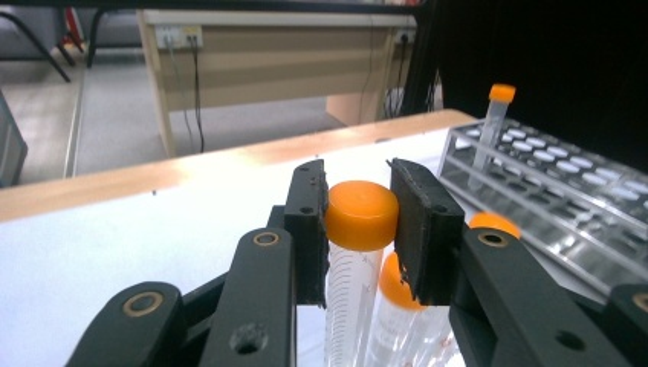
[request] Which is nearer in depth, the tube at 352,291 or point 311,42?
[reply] The tube at 352,291
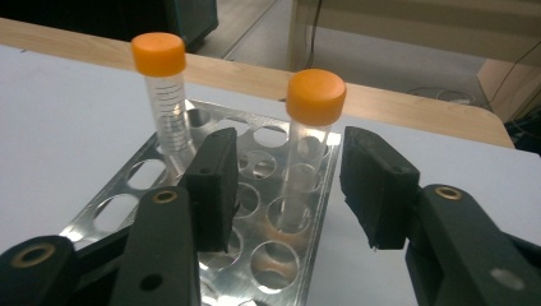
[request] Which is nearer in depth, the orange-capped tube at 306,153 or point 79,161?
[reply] The orange-capped tube at 306,153
